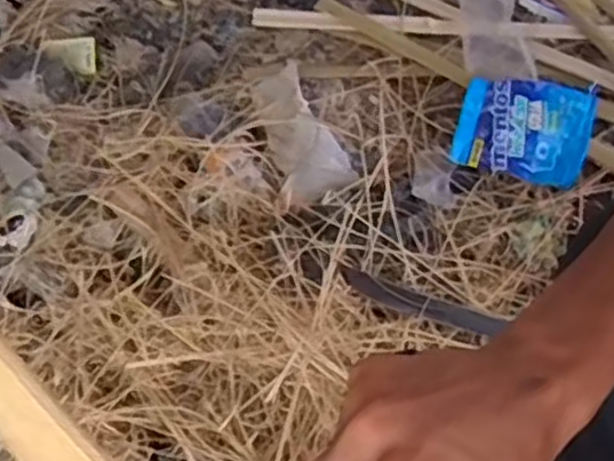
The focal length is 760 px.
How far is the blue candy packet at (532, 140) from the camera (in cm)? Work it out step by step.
Opposite edges: (458, 115), (590, 144)
Actual span ≈ 19.7 cm
Span in the image = √((590 - 458)² + (144 - 115)²) = 135 px
Distance from the camera = focal length × actual span / span in the image = 760 × 19.7 / 135 = 110.9 cm
